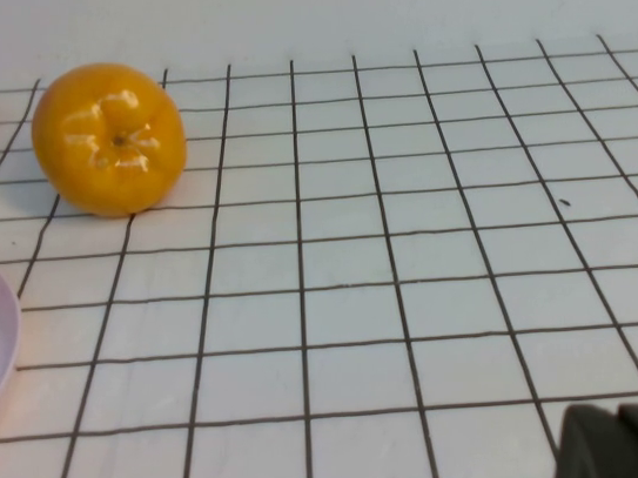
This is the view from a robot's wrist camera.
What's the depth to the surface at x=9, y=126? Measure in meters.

0.53 meters

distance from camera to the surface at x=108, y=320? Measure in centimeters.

37 centimeters

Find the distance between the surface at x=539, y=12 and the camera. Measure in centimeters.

59 centimeters

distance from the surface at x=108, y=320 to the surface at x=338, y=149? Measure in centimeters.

20 centimeters

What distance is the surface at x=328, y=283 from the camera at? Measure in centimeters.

39 centimeters

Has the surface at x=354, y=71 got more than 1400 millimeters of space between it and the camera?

No

